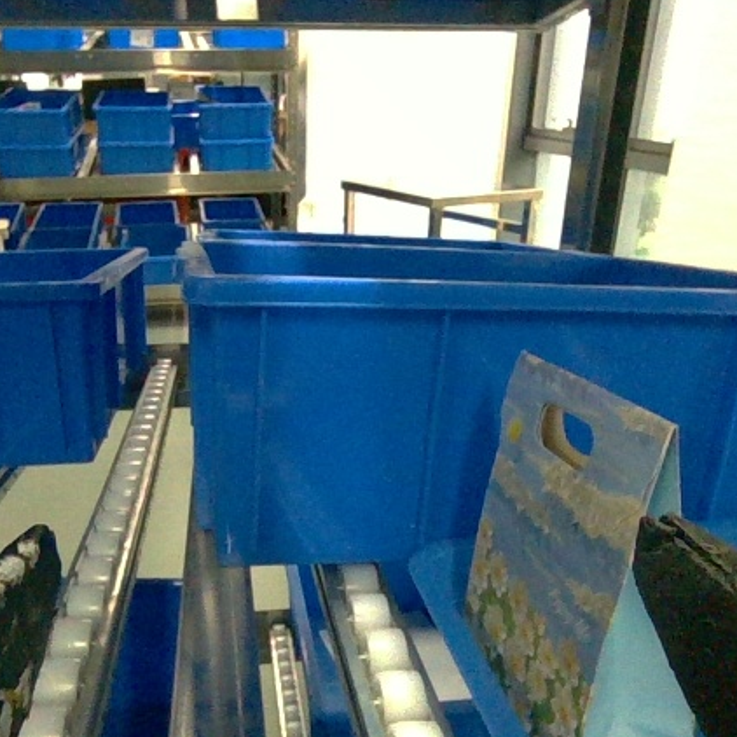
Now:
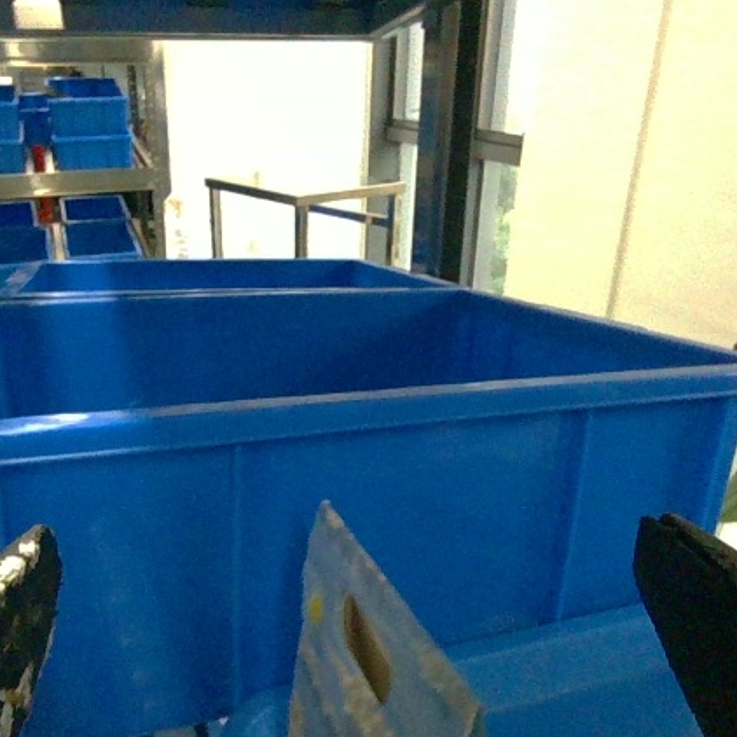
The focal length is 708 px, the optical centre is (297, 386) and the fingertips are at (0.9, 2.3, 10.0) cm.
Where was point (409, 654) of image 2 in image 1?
[611, 420]
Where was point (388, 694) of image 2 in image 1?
[586, 460]
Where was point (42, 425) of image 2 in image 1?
[302, 280]
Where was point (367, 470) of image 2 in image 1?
[550, 350]
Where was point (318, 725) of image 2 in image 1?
[511, 525]
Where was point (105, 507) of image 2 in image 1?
[339, 353]
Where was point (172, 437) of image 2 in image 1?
[397, 299]
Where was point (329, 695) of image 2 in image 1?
[526, 487]
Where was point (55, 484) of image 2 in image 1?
[305, 328]
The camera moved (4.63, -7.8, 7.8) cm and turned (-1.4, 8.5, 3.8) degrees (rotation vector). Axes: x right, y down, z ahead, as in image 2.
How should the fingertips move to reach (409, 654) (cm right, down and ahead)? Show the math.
In image 1: (611, 420)
Lens distortion: small
Corrected for the turn = (611, 420) rotated by (1.4, -8.5, -3.8) degrees = (493, 385)
Parallax in y = 385 − 654 = -269 px
Pixels from centre = 385 − 386 = -1 px
Depth = (focal length × move down − pixels from centre × move ahead) / parallax = (708 × (-7.8) − (-1) × 7.8) / (-269) = (-5522.4 − (-7.8)) / (-269) = -5514.6 / (-269) = 20.5 cm
Right of the camera = (x − centre x) × depth / focal length = (409 − 297) × 20.5 / 708 = 3.2 cm
Down from the camera = (y − centre y) × depth / focal length = (654 − 386) × 20.5 / 708 = 7.8 cm
Offset = (right, down, depth) − fingertips = (3.2, 7.8, 20.5) − (0.9, 2.3, 10.0) = (2.3, 5.5, 10.5) cm
Between the fingers? no
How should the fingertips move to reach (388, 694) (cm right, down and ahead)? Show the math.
In image 1: (586, 460)
Lens distortion: small
Corrected for the turn = (586, 460) rotated by (1.4, -8.5, -3.8) degrees = (473, 424)
Parallax in y = 424 − 694 = -270 px
Pixels from centre = 424 − 386 = 38 px
Depth = (focal length × move down − pixels from centre × move ahead) / parallax = (708 × (-7.8) − 38 × 7.8) / (-270) = (-5522.4 − 296.4) / (-270) = -5818.8 / (-270) = 21.6 cm
Right of the camera = (x − centre x) × depth / focal length = (388 − 297) × 21.6 / 708 = 2.8 cm
Down from the camera = (y − centre y) × depth / focal length = (694 − 386) × 21.6 / 708 = 9.4 cm
Offset = (right, down, depth) − fingertips = (2.8, 9.4, 21.6) − (0.9, 2.3, 10.0) = (1.9, 7.1, 11.6) cm
Between the fingers? no
